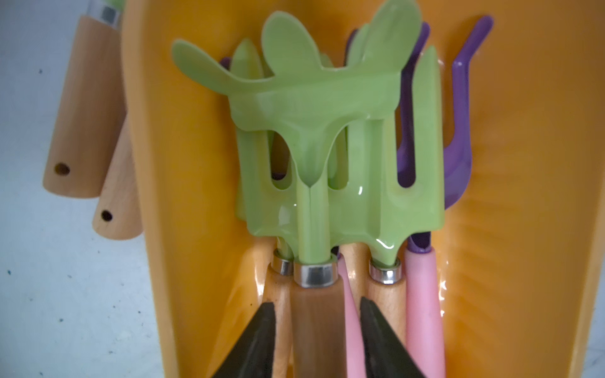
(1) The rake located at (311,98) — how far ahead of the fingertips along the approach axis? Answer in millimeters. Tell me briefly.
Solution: Looks like 20 millimetres.
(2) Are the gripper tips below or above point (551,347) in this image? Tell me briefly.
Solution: The gripper tips appear above point (551,347) in the image.
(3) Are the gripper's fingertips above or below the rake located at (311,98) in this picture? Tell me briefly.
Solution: In the picture, the gripper's fingertips are below the rake located at (311,98).
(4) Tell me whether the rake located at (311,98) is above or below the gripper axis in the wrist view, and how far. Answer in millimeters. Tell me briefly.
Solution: Should be 81 millimetres up.
